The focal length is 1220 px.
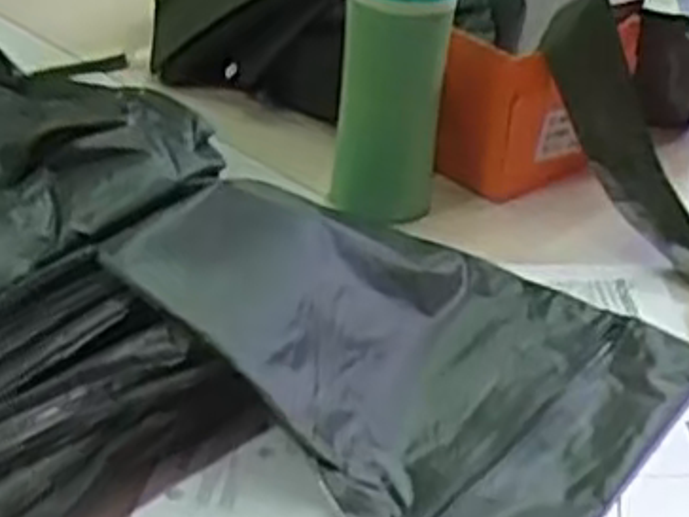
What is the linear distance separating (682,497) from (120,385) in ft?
0.978

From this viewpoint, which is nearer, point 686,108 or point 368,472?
point 368,472

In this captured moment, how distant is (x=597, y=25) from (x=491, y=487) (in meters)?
0.357

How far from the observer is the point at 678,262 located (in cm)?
84.0

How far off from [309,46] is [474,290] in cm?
26.2

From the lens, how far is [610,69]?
851 mm

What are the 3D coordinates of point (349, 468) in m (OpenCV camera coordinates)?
(0.003, 0.106, 0.617)

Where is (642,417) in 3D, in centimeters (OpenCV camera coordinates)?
(17.0, 9.1, 68.3)

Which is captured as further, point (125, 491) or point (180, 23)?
point (180, 23)

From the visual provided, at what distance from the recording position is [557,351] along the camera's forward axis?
0.739 m

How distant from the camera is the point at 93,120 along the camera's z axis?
76.3 cm

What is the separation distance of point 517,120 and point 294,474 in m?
0.350

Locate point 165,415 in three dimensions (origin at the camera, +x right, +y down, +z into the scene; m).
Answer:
(-0.088, 0.078, 0.609)

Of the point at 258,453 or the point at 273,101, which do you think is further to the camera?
the point at 273,101

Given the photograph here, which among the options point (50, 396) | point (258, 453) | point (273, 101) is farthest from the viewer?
point (273, 101)

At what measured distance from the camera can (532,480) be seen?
63.9 cm

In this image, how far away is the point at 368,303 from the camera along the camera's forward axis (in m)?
0.707

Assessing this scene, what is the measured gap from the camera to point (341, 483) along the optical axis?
23.90 inches

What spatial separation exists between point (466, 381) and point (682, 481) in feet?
0.438

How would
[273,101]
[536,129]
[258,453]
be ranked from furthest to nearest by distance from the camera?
1. [273,101]
2. [536,129]
3. [258,453]

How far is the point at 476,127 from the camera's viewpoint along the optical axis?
0.875 meters

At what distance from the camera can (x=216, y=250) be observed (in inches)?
25.48

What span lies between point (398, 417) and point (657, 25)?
440 mm
